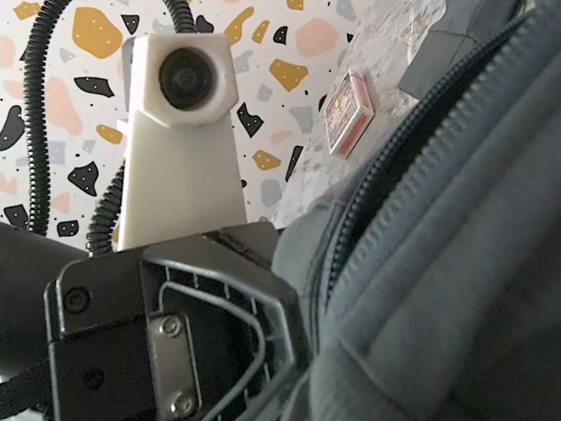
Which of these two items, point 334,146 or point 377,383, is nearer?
point 377,383

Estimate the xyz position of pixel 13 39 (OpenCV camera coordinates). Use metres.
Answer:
(-0.333, -0.206, 0.662)

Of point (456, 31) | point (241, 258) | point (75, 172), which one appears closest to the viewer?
point (241, 258)

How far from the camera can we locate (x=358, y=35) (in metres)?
0.626

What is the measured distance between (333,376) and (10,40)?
714 mm

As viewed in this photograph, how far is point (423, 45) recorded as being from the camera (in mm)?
406

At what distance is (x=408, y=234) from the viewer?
7.8cm

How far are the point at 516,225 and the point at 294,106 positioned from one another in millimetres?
672

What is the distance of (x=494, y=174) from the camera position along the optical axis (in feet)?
0.233

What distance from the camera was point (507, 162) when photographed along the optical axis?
7.0 centimetres

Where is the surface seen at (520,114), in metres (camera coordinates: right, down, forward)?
(0.034, -0.013, 0.068)

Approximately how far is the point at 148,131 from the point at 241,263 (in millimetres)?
65

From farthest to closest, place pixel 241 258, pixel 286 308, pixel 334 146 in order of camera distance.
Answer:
pixel 334 146 > pixel 241 258 > pixel 286 308

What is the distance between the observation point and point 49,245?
25.5cm

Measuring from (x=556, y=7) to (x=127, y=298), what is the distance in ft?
0.507

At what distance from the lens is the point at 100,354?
0.181 meters

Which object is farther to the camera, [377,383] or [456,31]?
[456,31]

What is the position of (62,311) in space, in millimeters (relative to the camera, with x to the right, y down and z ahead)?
(-66, 27, 175)

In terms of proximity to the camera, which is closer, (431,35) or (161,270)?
(161,270)

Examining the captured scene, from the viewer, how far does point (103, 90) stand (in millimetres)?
692

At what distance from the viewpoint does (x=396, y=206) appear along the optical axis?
0.081 metres

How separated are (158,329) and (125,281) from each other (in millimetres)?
18
